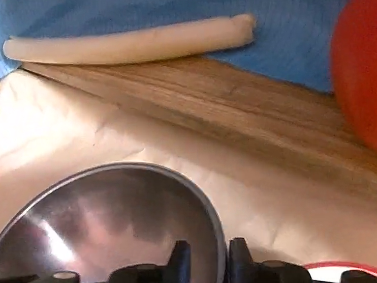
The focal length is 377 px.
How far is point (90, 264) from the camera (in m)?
0.178
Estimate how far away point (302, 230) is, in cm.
19.1
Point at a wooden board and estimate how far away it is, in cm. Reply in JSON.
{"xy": [253, 115], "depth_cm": 17.6}
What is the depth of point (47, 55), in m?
0.271
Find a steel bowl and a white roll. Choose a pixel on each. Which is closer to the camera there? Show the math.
Steel bowl: pixel (113, 213), depth ≈ 17.9 cm
White roll: pixel (127, 45), depth ≈ 22.8 cm
Compare the depths: 17.9 < 22.8
Answer: steel bowl
